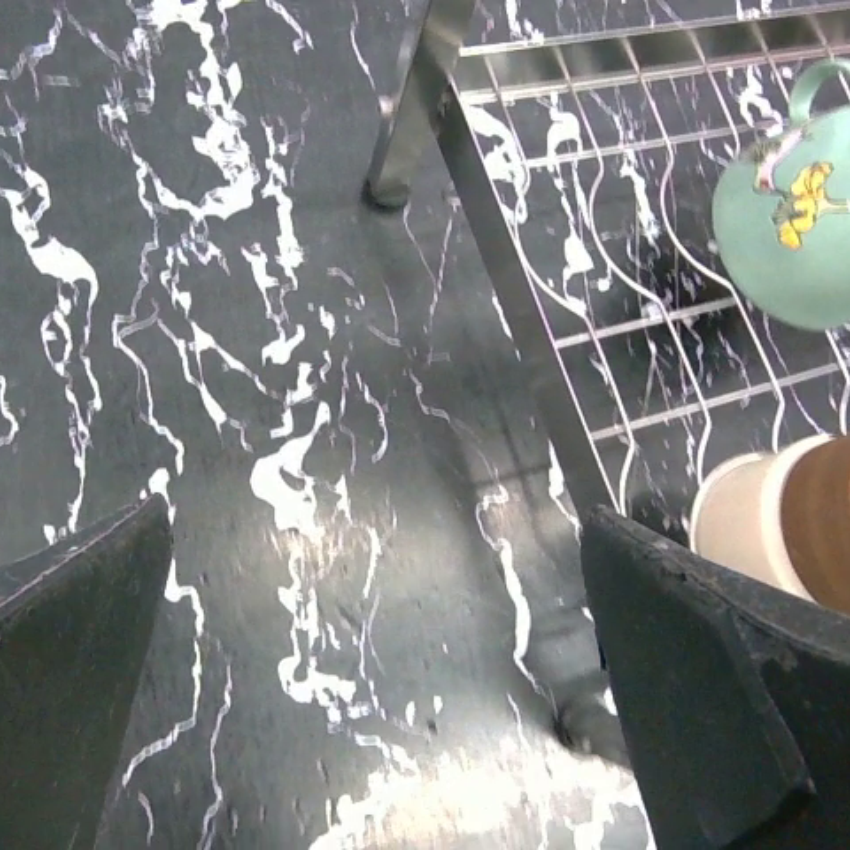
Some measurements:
Measured from the fingertips, the teal-green cup at column 831, row 208 is 23.5 cm away.
